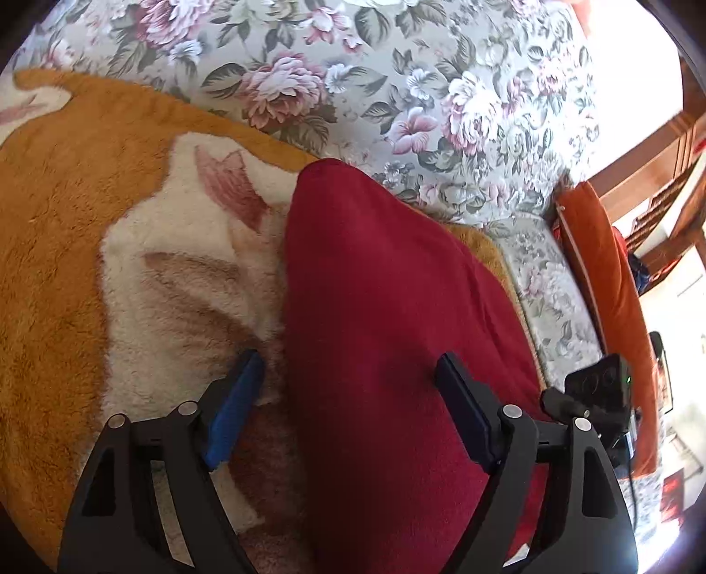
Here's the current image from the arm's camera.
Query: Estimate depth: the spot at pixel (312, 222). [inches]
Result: 5.5 in
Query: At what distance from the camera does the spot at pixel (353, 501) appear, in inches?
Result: 3.3 in
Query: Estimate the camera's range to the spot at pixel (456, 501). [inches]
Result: 3.2 in
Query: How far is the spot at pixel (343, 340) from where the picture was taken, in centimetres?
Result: 11.2 cm
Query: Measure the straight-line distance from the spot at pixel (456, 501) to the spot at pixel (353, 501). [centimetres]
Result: 4.4 cm
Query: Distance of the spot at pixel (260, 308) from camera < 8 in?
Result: Yes
